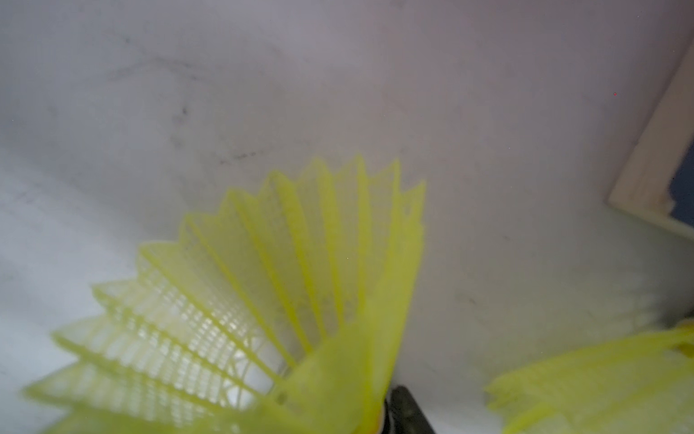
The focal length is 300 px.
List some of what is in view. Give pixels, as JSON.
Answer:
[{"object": "shuttlecock", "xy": [253, 317]}]

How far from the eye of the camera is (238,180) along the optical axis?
0.08m

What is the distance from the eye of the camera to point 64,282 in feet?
0.26

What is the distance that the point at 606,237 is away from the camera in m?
0.09

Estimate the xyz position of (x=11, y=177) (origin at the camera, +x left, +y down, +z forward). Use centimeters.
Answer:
(8.6, -0.9, 7.3)

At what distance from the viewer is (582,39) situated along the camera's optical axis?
3.03 inches

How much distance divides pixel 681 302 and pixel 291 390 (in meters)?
0.12

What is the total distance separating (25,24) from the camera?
2.67 inches

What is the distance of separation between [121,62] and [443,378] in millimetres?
120

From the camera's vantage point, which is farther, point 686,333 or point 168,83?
point 686,333

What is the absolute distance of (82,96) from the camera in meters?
0.07

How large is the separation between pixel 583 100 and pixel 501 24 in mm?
27

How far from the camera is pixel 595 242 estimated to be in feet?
0.29

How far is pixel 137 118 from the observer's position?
0.07 m

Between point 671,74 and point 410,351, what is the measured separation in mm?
93

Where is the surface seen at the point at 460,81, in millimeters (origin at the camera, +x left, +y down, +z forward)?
(-27, -31, 77)
